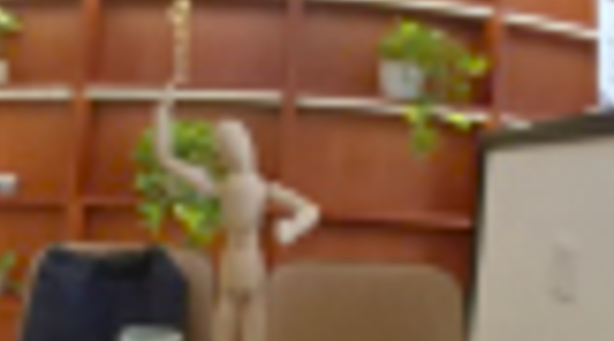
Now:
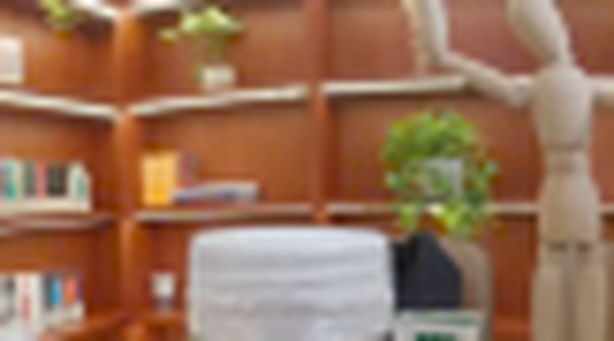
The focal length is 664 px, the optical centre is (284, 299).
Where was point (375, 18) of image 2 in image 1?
[144, 26]
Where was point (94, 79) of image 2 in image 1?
out of view
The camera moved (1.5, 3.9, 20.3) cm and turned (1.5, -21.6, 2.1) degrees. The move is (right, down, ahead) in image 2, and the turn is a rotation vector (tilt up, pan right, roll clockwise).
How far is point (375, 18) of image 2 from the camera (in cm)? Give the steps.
Match in image 1: (144, 26)
Lens distortion: too large to triangulate
Depth ≈ 231.9 cm
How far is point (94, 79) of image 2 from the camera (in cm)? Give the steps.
Match in image 1: out of view, so can't triangulate
Depth ≈ 267.1 cm
